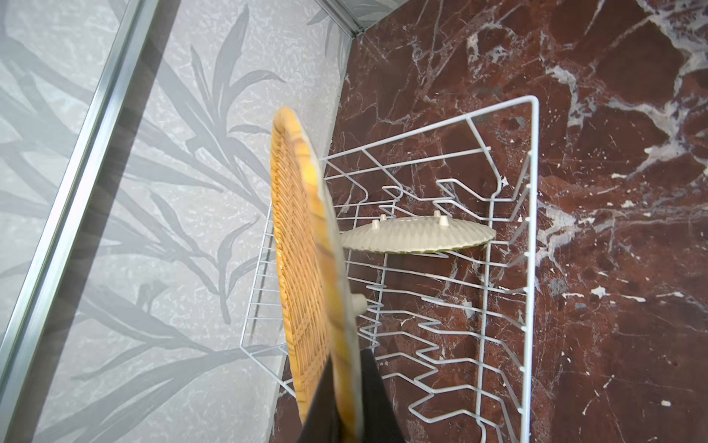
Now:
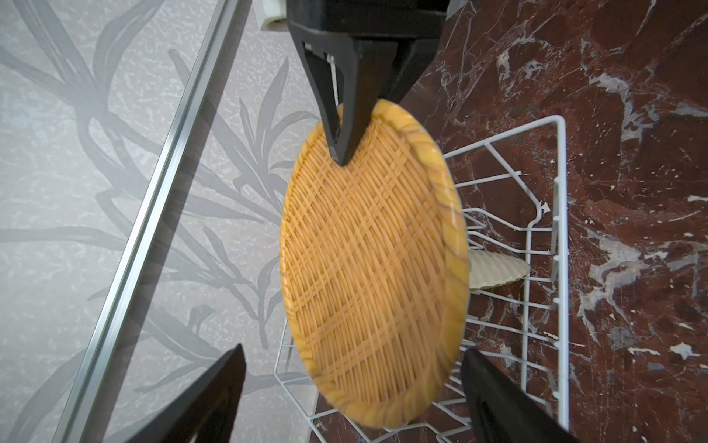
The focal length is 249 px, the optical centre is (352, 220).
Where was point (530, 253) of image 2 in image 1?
[492, 220]
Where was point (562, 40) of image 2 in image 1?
[525, 30]
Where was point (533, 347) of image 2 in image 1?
[490, 300]
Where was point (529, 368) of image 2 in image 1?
[487, 316]
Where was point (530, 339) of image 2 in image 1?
[489, 292]
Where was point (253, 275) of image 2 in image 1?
[212, 248]
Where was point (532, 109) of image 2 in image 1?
[497, 92]
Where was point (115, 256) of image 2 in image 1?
[32, 225]
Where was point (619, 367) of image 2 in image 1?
[554, 308]
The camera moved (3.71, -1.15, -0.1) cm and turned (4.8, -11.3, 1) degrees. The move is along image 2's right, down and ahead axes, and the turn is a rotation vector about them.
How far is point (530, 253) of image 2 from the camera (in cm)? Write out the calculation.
In image 1: (492, 220)
Lens distortion: small
Without the rotation = (492, 220) rotated by (-4.8, 11.3, -1) degrees = (567, 239)
Parallax in x = 567 - 530 = 37 px
Pixels from centre = 567 - 352 = 215 px
Depth = (focal length × move right - pixels from centre × move ahead) / parallax = (249 × 3.71 - 215 × (-0.1)) / 37 = (923.79 - (-21.5)) / 37 = 945.29 / 37 = 25.5 cm
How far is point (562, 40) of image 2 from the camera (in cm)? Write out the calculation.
In image 1: (525, 30)
Lens distortion: small, but non-square pixels can throw off triangulation
Depth by eye ≈ 31.3 cm
